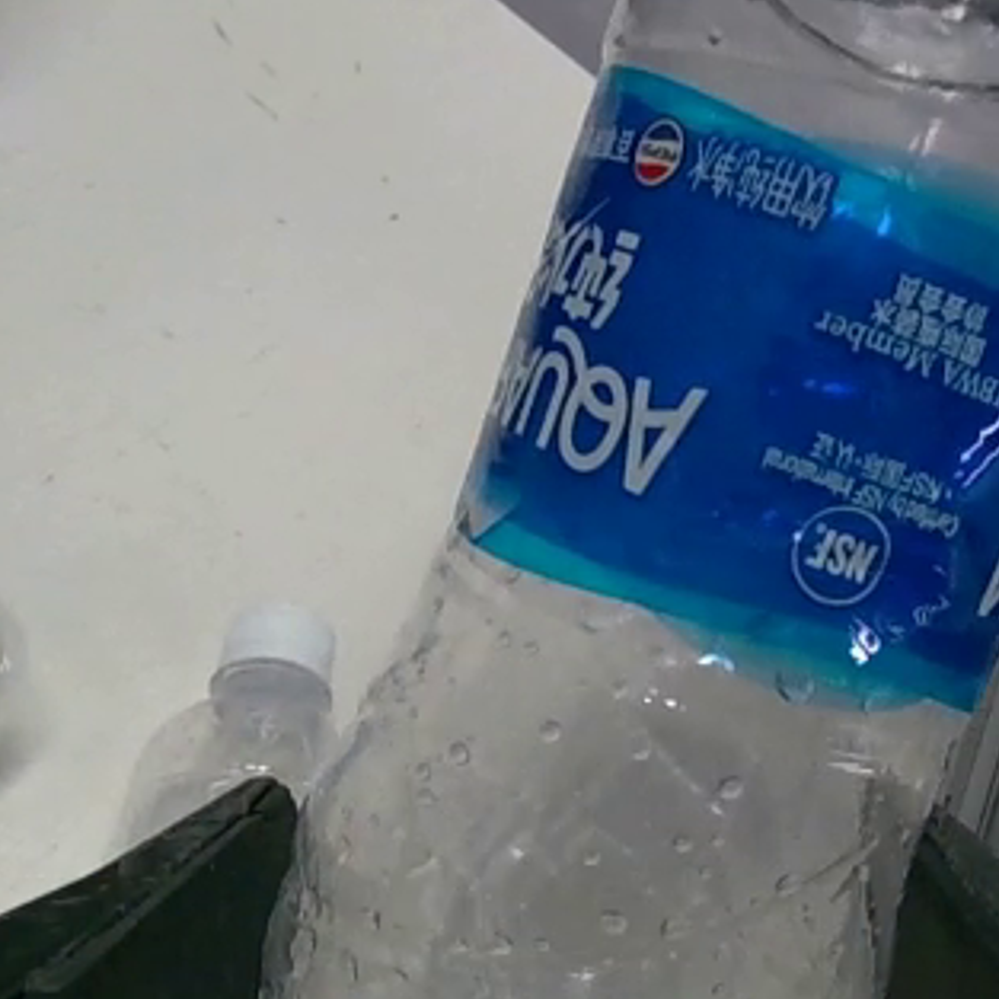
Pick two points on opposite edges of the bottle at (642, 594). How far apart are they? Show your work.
Actual size: about 5.0 cm
Edges: (455, 524), (966, 715)
Size in pixels = sqrt((966 - 455)^2 + (715 - 524)^2) = 546 px
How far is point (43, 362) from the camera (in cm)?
39.6
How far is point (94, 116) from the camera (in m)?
0.459
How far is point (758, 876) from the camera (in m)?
0.115
